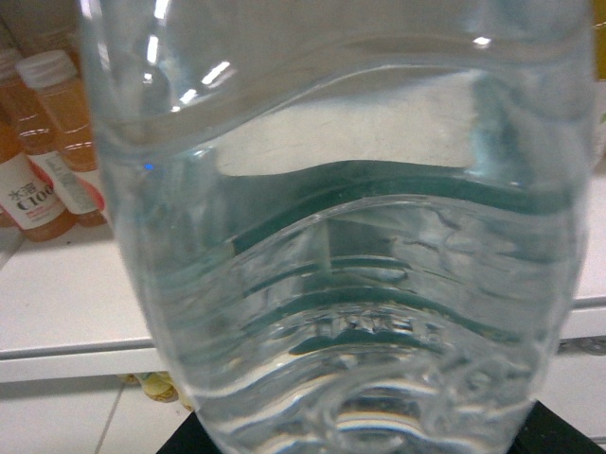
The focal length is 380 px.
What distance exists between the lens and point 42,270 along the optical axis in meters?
0.44

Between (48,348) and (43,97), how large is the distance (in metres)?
0.23

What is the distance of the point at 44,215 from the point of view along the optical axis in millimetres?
452

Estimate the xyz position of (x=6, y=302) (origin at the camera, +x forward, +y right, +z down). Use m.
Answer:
(0.409, -0.330, 0.073)

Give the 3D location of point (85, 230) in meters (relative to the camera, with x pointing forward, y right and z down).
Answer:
(0.489, -0.291, -0.006)

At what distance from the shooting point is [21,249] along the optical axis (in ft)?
1.58

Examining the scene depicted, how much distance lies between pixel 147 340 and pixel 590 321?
0.36 meters

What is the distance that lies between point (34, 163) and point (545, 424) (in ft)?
1.64

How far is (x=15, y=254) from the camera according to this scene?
47.4 cm

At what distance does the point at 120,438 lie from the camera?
1.895 feet

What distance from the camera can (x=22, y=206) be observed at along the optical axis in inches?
17.10

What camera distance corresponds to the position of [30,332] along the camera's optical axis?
0.37 meters

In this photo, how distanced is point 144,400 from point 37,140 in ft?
1.42

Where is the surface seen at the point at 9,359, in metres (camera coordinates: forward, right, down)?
(0.353, -0.281, 0.117)

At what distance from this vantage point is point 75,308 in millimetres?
384

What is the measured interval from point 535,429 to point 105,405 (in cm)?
70.6

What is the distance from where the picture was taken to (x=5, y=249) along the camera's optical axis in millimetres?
464
